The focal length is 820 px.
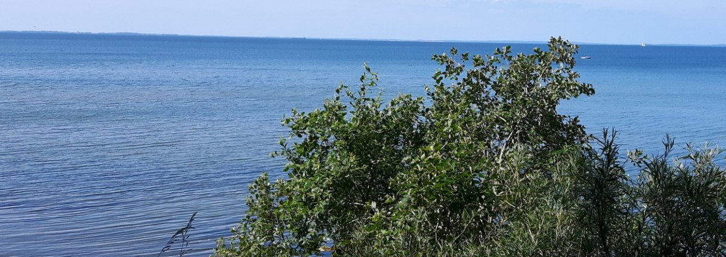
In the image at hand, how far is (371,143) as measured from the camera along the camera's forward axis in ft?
38.6

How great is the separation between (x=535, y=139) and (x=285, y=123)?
361 centimetres

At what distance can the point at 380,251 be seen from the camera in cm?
875

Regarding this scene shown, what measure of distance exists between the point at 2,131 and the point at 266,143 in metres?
18.1

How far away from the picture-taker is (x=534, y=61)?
12.9 m

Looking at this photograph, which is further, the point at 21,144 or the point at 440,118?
the point at 21,144

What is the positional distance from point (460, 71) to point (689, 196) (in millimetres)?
7251

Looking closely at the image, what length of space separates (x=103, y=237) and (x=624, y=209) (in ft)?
76.4

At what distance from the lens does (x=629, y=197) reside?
6.74 meters

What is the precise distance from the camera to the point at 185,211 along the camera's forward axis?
101 ft

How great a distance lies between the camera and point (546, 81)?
12710mm

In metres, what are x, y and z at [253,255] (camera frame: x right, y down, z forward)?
(-1.46, 1.71, 11.38)

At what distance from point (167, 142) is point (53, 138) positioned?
24.3 ft

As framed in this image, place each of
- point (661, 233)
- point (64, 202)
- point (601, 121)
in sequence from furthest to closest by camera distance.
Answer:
point (601, 121)
point (64, 202)
point (661, 233)

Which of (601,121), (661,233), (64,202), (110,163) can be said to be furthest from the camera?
(601,121)

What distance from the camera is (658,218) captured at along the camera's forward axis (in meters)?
6.60

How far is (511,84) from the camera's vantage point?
41.7 feet

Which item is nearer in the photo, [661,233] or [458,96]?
[661,233]

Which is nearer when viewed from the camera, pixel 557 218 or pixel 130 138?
pixel 557 218

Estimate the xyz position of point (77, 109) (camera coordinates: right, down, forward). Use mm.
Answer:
(-22052, -1544, 66277)

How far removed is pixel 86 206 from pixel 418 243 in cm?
2569

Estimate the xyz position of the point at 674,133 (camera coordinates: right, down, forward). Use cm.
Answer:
(1733, 28, 4448)

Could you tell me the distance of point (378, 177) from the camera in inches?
464
